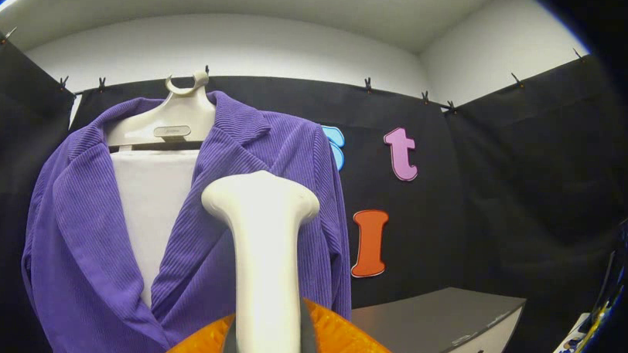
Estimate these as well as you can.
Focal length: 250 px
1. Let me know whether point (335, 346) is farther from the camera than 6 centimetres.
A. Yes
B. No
A
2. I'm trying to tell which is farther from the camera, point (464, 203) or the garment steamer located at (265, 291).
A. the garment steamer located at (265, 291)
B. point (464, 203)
B
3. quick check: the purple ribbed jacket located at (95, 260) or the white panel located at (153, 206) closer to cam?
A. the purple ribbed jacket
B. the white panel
A
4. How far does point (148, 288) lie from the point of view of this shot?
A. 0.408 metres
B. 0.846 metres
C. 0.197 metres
C
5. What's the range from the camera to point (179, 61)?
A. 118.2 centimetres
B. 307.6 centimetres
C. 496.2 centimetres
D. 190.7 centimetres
A
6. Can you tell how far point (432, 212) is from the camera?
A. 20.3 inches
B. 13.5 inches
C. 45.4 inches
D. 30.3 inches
C
